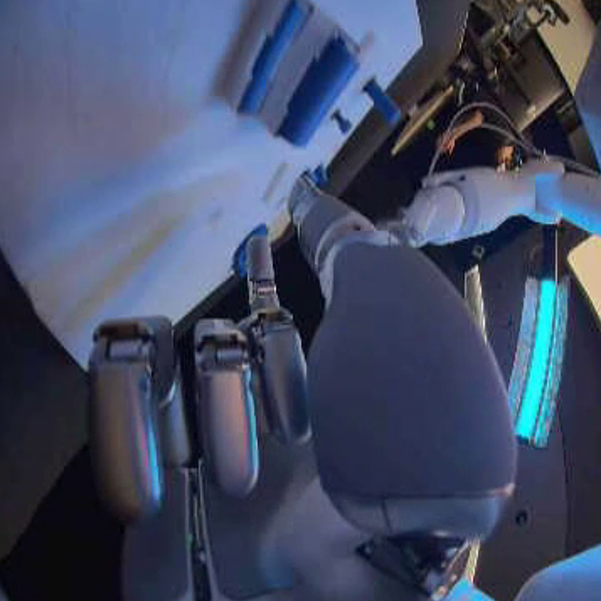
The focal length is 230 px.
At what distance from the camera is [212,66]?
0.248 feet

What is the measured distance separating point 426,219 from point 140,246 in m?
0.40

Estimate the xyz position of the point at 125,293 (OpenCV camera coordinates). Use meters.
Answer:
(-0.132, -0.004, 0.142)

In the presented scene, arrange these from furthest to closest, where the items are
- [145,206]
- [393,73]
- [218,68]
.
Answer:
[393,73] → [145,206] → [218,68]

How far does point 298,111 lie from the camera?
11.7 centimetres

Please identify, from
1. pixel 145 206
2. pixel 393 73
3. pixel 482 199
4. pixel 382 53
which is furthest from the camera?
pixel 482 199

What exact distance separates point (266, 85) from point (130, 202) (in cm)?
8.4

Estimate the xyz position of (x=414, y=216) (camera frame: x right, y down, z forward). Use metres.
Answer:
(0.201, -0.119, 0.357)

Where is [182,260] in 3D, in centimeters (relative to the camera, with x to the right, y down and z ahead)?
(-10.9, -3.0, 19.4)

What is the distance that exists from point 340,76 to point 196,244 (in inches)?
6.40

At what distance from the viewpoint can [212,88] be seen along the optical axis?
0.281 ft

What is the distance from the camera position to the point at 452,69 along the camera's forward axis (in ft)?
1.43

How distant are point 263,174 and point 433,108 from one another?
1.62m

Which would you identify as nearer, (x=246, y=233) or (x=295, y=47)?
(x=295, y=47)

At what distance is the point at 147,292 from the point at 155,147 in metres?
0.12

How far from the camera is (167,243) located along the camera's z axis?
0.502ft

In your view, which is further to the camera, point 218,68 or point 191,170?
point 191,170

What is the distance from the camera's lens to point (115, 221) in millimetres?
93

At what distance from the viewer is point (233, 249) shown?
0.30 meters

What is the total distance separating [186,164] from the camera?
0.365ft

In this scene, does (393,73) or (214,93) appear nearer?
(214,93)

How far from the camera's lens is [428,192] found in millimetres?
352
